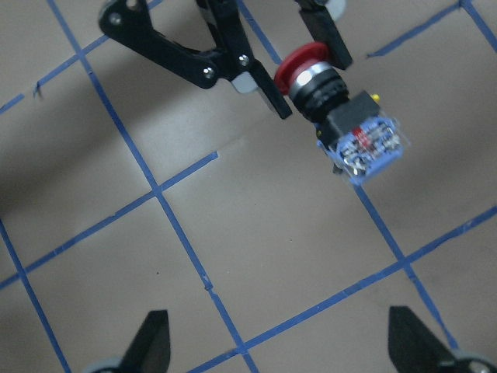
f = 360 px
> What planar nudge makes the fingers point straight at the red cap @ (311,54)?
3.6 cm to the right, 15.0 cm up
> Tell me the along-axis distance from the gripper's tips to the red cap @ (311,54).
about 13.4 cm
